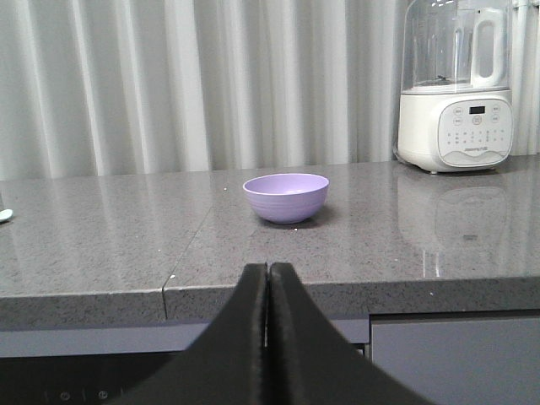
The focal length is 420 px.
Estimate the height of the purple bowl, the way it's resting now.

Roughly 58mm

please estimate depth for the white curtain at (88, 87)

Roughly 1032mm

